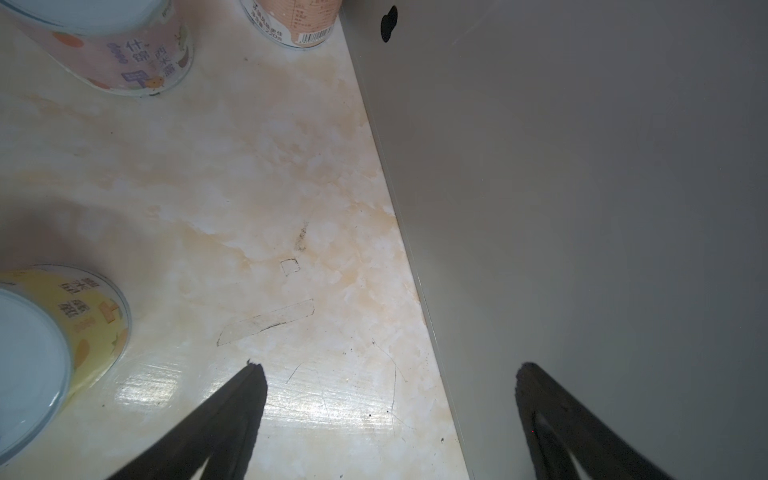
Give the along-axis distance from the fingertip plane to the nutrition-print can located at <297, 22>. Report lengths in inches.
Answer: 6.7 inches
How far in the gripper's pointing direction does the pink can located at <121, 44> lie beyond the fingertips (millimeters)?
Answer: 96 millimeters
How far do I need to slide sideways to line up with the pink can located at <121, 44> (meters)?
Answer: left 0.130 meters
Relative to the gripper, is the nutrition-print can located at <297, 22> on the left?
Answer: yes
